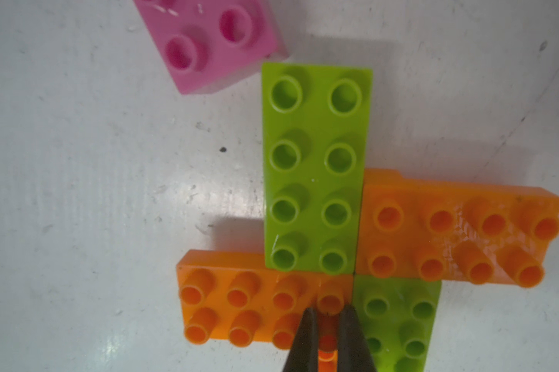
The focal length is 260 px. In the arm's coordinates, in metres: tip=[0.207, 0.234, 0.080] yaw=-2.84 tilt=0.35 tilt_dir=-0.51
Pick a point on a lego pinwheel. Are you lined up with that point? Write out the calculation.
Lego pinwheel: at (316, 170)
Spot straight below the gripper: (314, 315)
Error right in the picture ≈ -0.001 m
Error up in the picture ≈ 0.052 m
Picture right, in the arm's axes = (cos(yaw), sin(yaw)) = (cos(-2.84), sin(-2.84)) = (-0.955, -0.297)
Picture up, in the arm's axes = (-sin(yaw), cos(yaw)) = (0.297, -0.955)
Move = error right · picture right + error up · picture up = -0.001 · (-0.955, -0.297) + 0.052 · (0.297, -0.955) = (0.016, -0.049) m
Target = tip + move = (0.207, 0.234) + (0.016, -0.049) = (0.223, 0.185) m
Length of the move = √(0.016² + (-0.049)²) = 0.052 m
Lined up (within 0.02 m)? 0.052 ≥ 0.02, so no
